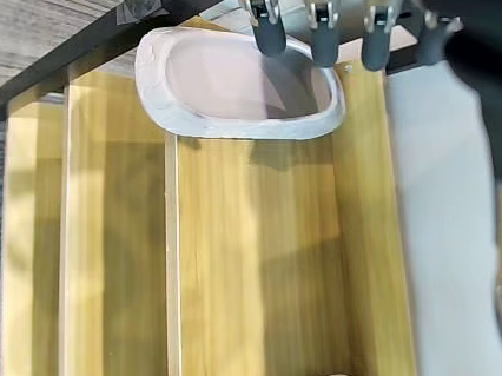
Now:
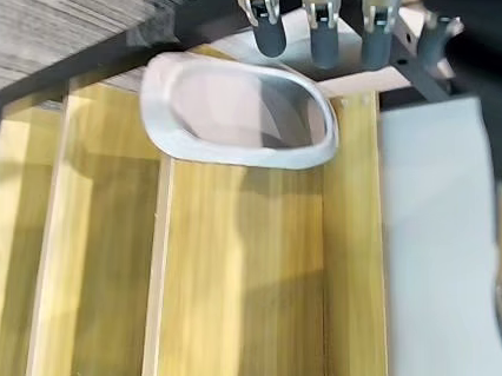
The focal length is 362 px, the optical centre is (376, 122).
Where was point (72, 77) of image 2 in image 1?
[69, 64]
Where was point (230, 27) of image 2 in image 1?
out of view
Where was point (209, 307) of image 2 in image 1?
[228, 280]
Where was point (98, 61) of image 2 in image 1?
[91, 45]
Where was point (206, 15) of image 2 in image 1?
out of view
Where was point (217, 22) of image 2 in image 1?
out of view
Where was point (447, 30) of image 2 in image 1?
on the gripper
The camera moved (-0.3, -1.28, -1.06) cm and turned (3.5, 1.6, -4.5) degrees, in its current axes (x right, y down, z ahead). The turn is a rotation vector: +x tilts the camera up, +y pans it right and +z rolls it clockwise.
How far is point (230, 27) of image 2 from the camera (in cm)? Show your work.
Match in image 1: out of view, so can't triangulate
Depth ≈ 27.2 cm
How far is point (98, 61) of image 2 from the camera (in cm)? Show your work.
Match in image 1: (91, 45)
Lens distortion: small
With the camera's turn undone = (91, 45) rotated by (-3.5, -1.6, 4.5) degrees = (84, 44)
Parallax in y = 44 - 61 = -17 px
Pixels from centre = 44 - 122 = -78 px
Depth = (focal length * move down - pixels from centre * move ahead) / parallax = (362 * (-1.28) - (-78) * (-1.06)) / (-17) = (-463.36 - 82.68) / (-17) = -546.04 / (-17) = 32.1 cm
